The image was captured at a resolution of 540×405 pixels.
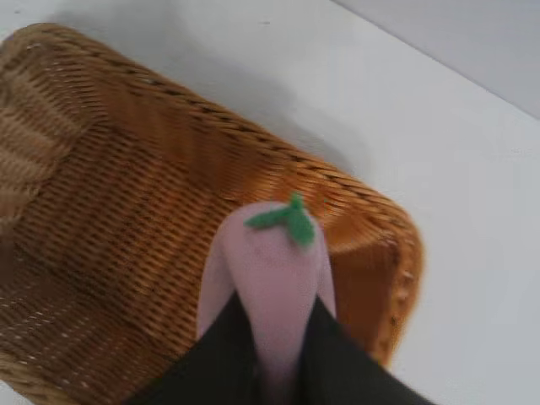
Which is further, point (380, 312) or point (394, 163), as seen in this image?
point (394, 163)

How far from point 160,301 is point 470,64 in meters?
0.280

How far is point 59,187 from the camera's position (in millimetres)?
308

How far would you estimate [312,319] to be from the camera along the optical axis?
0.091m

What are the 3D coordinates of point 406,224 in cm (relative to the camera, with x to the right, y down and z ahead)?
(7.7, 1.8, 25.1)

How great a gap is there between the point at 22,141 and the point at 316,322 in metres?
0.270

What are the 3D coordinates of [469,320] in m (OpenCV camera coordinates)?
(0.137, 0.088, 0.303)

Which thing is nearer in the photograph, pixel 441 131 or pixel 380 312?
pixel 380 312

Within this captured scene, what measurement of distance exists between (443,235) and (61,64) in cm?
28.1

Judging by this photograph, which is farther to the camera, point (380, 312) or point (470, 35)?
point (470, 35)

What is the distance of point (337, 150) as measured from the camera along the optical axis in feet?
1.062

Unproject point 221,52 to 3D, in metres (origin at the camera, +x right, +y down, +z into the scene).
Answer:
(-0.039, -0.108, 0.334)

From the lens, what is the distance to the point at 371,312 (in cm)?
24.3

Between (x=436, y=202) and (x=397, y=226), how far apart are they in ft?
0.280

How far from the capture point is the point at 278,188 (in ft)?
0.931

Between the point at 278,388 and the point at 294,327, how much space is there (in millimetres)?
12

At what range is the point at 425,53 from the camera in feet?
1.111

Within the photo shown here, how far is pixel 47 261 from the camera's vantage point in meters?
0.297

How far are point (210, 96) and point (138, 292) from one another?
15.0 centimetres

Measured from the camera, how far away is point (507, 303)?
0.307 meters

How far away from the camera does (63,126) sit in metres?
0.306
